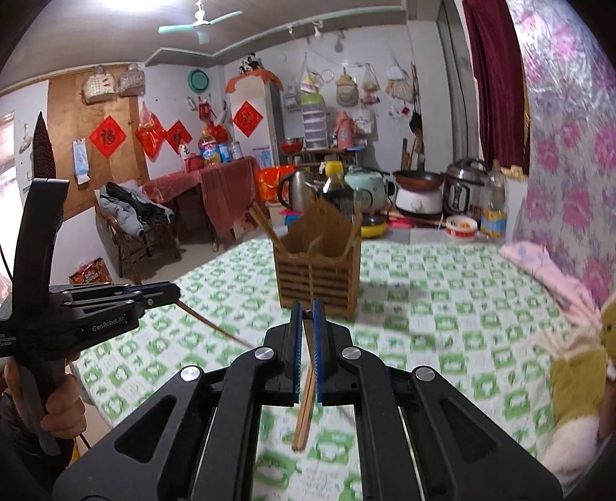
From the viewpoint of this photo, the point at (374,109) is 215.7 cm away.
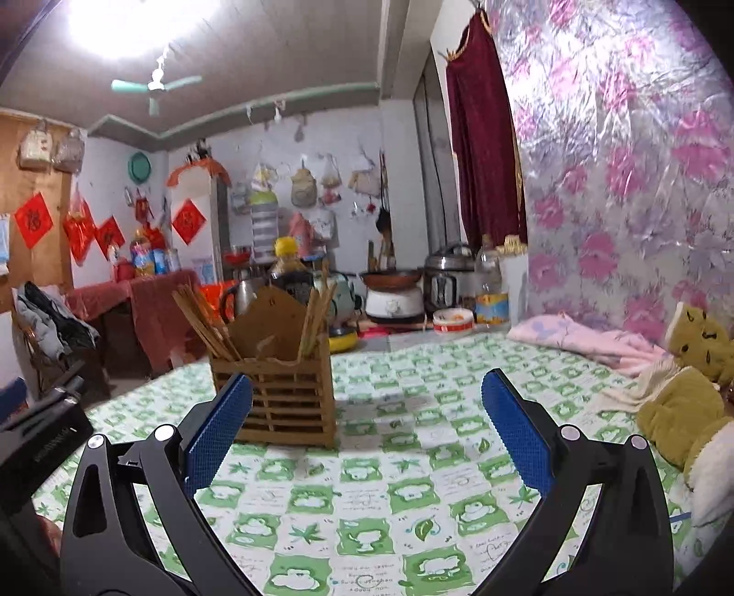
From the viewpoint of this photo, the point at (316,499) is 21.1 cm away.
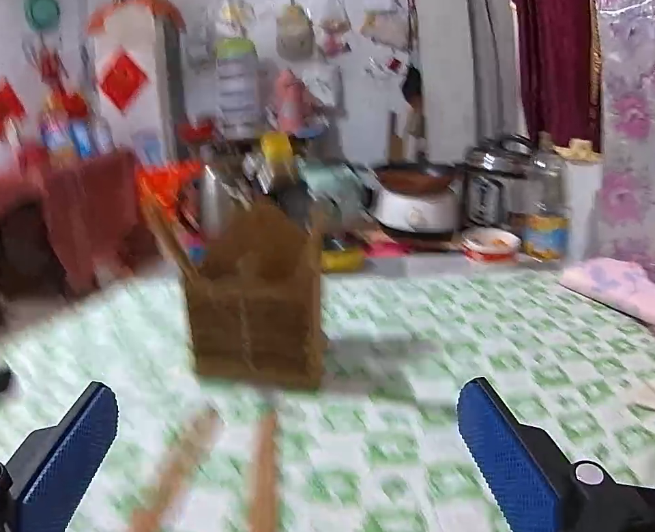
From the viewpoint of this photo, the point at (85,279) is 185.9 cm away.
